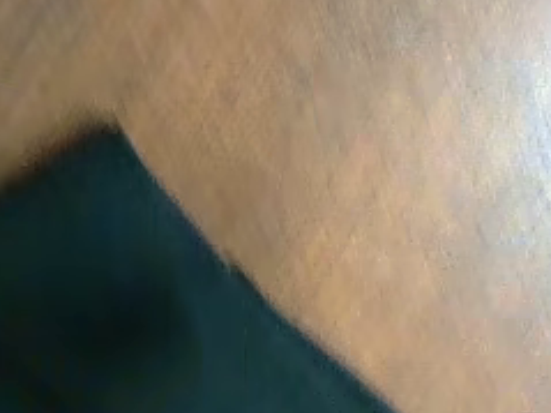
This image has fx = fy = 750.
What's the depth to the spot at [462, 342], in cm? 18.2 centimeters
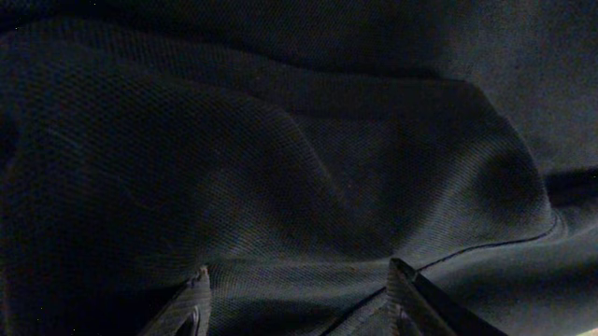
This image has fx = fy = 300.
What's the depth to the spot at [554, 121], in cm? 14.2 centimeters
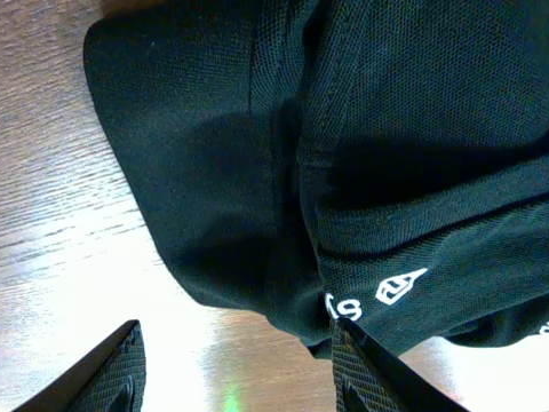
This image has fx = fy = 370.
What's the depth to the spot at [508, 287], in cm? 14.4 centimeters
